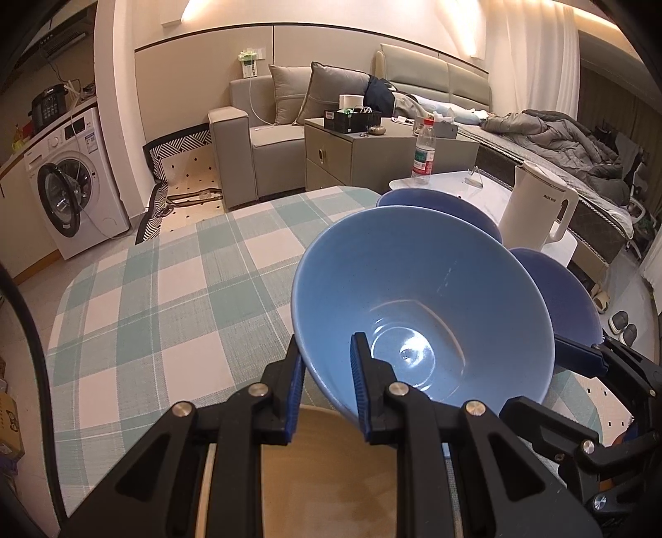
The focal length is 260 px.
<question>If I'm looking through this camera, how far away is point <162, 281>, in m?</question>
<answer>Approximately 0.314m</answer>
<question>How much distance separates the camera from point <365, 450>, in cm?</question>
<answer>Approximately 15.6cm</answer>
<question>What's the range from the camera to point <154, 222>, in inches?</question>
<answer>Approximately 49.4in</answer>
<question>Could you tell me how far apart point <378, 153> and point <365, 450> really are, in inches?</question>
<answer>Approximately 32.5in</answer>
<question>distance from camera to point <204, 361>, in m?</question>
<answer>Approximately 0.234m</answer>
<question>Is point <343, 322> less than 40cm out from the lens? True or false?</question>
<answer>True</answer>
